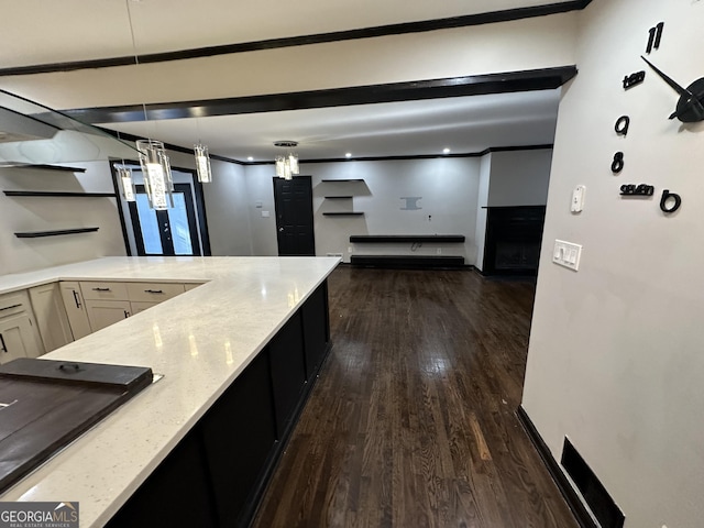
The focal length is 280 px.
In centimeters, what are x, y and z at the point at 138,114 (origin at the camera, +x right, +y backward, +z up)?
(-153, -204, 107)

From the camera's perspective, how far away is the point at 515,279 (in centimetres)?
517

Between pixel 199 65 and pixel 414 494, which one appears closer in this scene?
pixel 414 494

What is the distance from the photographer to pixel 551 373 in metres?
1.58

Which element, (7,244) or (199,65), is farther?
(7,244)

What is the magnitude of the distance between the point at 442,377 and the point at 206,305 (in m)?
1.90

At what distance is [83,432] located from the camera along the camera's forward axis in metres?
0.71

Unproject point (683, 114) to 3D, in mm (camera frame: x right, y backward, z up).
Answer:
(1027, -879, 461)

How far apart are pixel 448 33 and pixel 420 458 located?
2384 millimetres

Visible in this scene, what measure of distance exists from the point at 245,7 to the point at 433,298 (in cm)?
380

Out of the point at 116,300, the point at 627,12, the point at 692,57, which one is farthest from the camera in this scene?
the point at 116,300

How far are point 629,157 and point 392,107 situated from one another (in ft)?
6.79

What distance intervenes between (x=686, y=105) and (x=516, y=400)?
6.33 feet

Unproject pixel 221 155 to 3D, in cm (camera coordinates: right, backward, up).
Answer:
(-242, -527, 201)

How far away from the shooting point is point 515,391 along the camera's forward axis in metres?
2.18

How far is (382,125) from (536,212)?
3.37m

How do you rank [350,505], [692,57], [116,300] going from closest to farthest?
[692,57] < [350,505] < [116,300]

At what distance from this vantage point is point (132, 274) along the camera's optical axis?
2344mm

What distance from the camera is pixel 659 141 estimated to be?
3.17 ft

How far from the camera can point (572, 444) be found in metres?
1.40

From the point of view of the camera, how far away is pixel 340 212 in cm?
613

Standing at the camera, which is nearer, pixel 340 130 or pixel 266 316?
pixel 266 316

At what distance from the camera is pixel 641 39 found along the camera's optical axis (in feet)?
3.39
